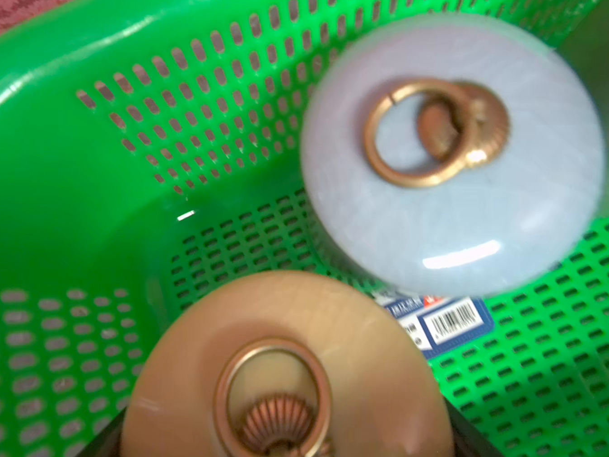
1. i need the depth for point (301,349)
approx. 6.6 centimetres
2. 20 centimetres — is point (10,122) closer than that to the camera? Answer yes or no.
yes
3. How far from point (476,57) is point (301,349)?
approx. 8.2 centimetres
